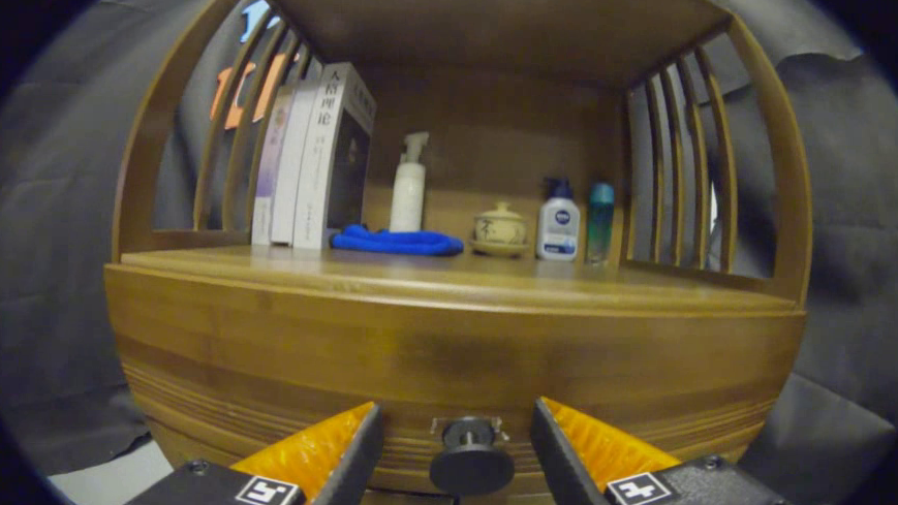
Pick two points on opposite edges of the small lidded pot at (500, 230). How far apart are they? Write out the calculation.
Actual span ≈ 8.6 cm
Edges: (474, 226), (526, 231)
Span in the image = √((526 - 474)² + (231 - 226)²) = 52 px
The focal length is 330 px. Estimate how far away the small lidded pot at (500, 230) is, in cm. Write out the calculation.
Depth = focal length · actual span / span in the image = 330 · 8.6 / 52 = 54.6 cm
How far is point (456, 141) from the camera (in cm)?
59.7
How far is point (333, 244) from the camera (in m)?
0.438
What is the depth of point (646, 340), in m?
0.155
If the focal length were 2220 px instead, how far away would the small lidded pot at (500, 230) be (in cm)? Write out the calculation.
Depth = focal length · actual span / span in the image = 2220 · 8.6 / 52 = 367.2 cm
